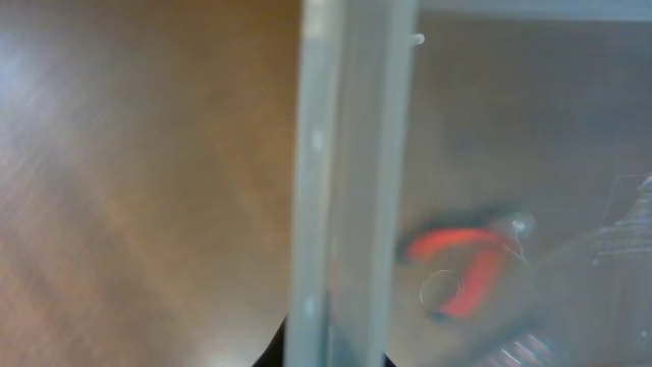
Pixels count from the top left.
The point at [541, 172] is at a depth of 24.6 centimeters.
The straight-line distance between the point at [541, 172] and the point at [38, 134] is 33.0 centimeters.
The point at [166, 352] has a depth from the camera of 21.2 centimeters.
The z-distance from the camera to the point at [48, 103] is 18.4 centimeters.
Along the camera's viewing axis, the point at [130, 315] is 20.5 centimeters out.
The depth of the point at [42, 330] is 19.7 centimeters.
